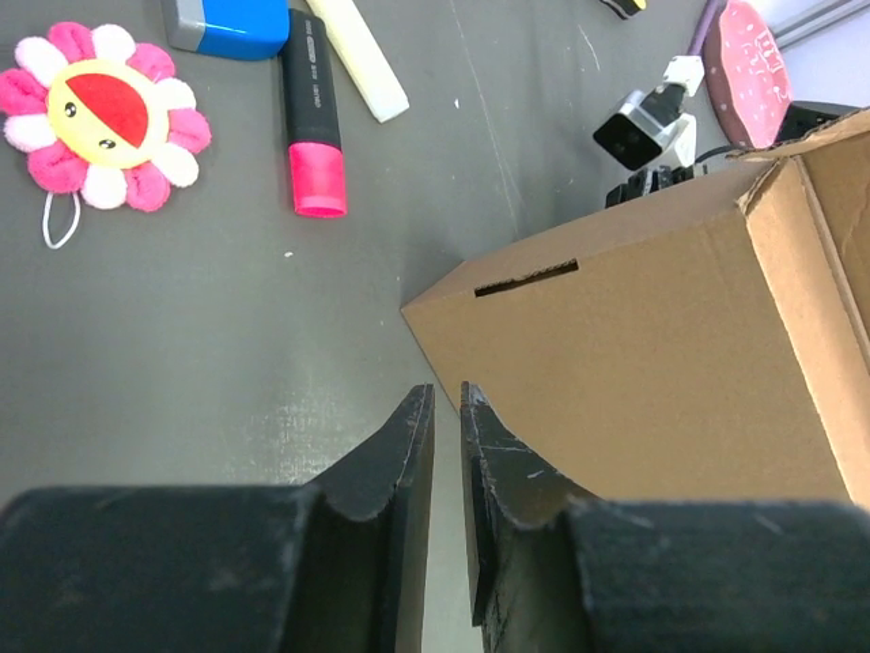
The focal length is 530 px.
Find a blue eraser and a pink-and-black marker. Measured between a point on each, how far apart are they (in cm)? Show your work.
Blue eraser: pixel (249, 30), depth ~ 23.9 cm
Pink-and-black marker: pixel (316, 155), depth ~ 25.6 cm
Offset in the image plane ~ 5.9 cm
Depth offset = 25.6 - 23.9 = 1.7 cm
Total distance = sqrt(offset in the image plane**2 + depth offset**2) = sqrt(5.9**2 + 1.7**2) = 6.1 cm
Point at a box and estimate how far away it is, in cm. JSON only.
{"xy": [672, 343], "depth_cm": 19.2}
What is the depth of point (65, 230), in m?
0.204
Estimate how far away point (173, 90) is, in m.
0.215
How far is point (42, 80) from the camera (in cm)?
19.4
